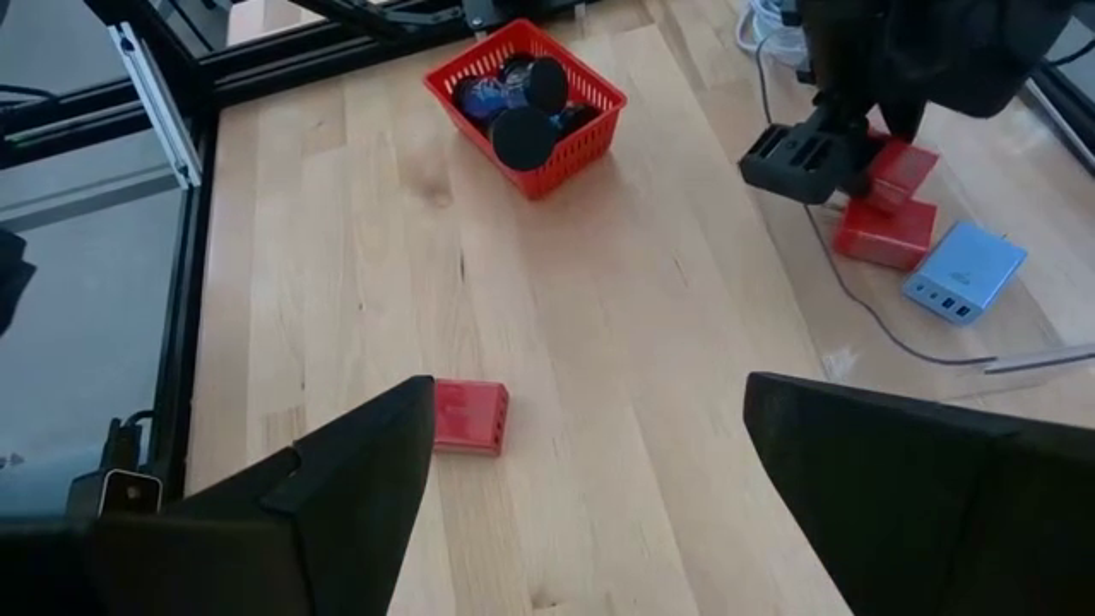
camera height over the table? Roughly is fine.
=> about 37 cm
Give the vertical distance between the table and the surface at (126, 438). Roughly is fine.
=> about 3 cm
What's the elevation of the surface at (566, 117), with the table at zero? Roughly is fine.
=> about 4 cm
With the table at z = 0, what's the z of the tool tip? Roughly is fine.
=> about 27 cm
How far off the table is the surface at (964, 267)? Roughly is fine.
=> about 3 cm
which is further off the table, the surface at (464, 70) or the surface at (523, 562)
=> the surface at (464, 70)
